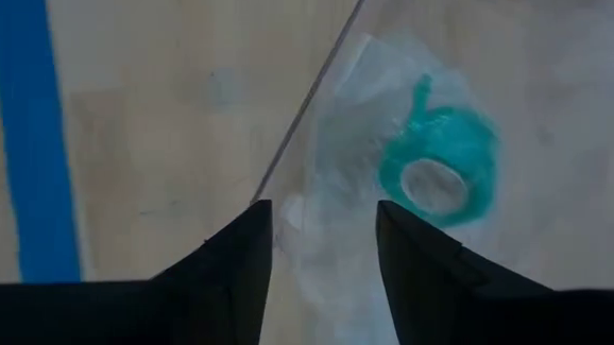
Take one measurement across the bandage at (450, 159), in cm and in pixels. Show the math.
Real size ≈ 7.0 cm
Edge pixels: (397, 134), (495, 181)
Apparent size = sqrt((495 - 397)^2 + (181 - 134)^2) = 109 px
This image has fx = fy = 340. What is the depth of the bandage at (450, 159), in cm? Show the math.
Distance = focal length * real size / apparent size = 340 * 7.0 / 109 = 21.8 cm
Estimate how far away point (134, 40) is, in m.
0.246
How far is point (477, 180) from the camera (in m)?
0.220
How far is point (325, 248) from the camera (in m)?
0.237
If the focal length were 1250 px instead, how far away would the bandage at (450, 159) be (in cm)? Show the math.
Distance = focal length * real size / apparent size = 1250 * 7.0 / 109 = 80.3 cm
